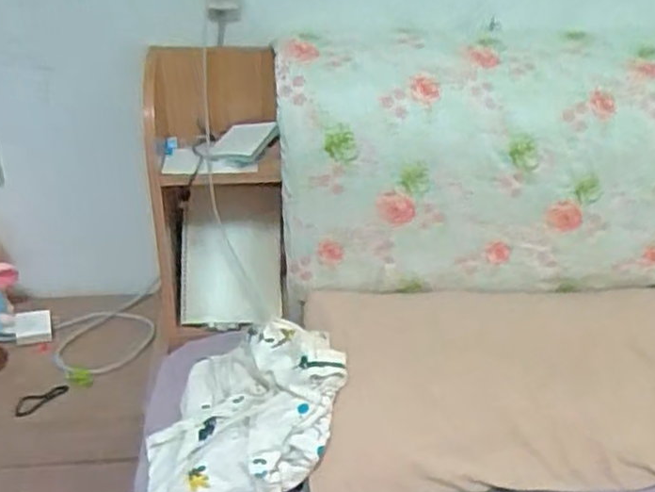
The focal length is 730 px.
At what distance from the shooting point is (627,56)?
1.166 metres

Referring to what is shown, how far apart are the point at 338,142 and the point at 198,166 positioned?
222 mm

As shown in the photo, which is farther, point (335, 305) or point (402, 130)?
point (335, 305)

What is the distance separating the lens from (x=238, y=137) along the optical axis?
117.4cm

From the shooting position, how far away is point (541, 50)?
1159mm

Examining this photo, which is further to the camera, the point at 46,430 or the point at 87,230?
the point at 87,230

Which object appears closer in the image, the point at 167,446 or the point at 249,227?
the point at 167,446

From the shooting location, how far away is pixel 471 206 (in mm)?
1126

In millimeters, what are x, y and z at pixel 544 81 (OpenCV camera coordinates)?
(340, -258, 1112)

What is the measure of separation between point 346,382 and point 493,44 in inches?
22.68

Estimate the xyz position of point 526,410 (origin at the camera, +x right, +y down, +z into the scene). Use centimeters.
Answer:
(28.0, 23.0, 100.4)

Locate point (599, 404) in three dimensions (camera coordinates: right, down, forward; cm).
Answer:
(39.0, 22.7, 101.7)

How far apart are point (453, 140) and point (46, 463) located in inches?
31.14

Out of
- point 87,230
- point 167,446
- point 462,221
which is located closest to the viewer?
point 167,446

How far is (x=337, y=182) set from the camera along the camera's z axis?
107.8 centimetres

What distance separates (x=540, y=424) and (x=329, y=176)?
1.524 ft

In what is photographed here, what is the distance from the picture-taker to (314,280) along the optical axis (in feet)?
3.858

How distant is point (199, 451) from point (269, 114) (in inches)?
22.81

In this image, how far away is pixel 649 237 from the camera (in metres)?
1.183

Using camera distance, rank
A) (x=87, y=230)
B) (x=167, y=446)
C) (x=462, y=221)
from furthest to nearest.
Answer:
(x=87, y=230), (x=462, y=221), (x=167, y=446)

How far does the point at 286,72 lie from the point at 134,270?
507 millimetres

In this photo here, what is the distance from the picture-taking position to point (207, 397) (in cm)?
109.8

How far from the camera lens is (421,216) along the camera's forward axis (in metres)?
1.109
